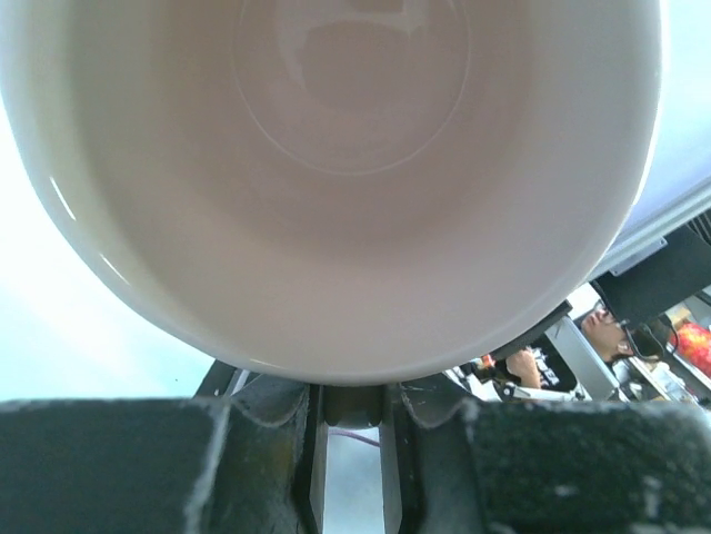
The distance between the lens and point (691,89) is 26 in.
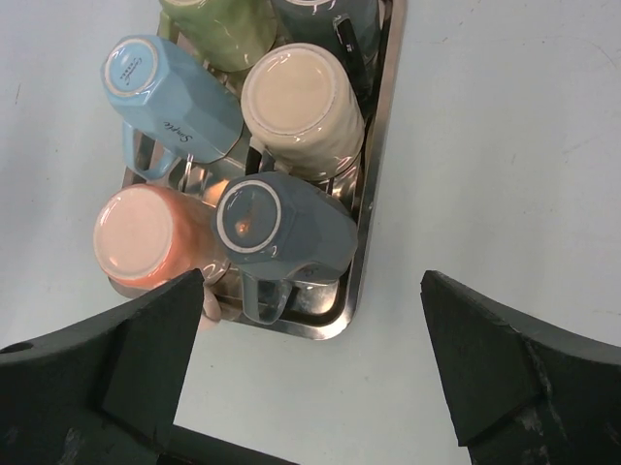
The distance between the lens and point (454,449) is 12 in.
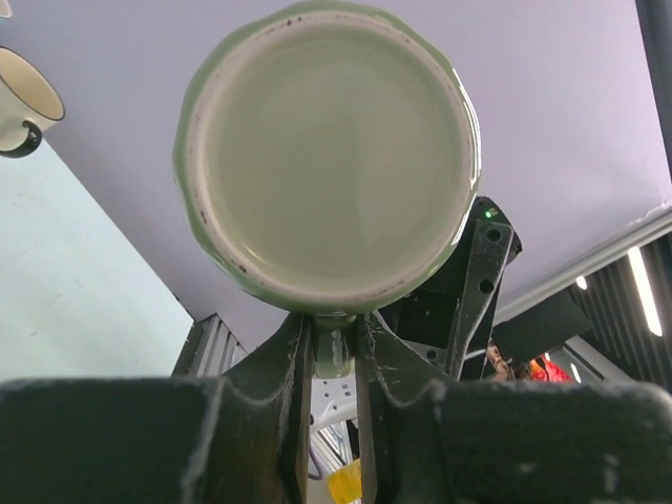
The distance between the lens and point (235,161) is 4 in.
